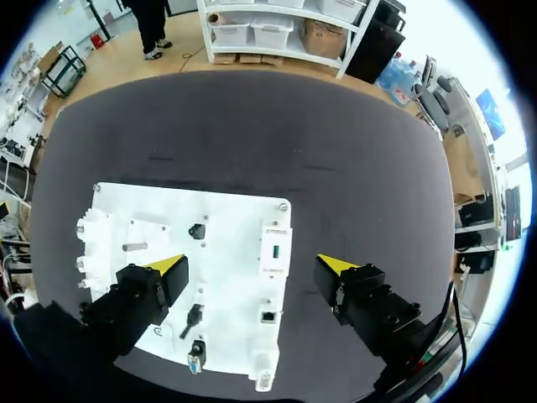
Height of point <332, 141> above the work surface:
0.0cm.
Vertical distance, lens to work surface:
20.7cm.
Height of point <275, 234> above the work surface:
2.9cm.
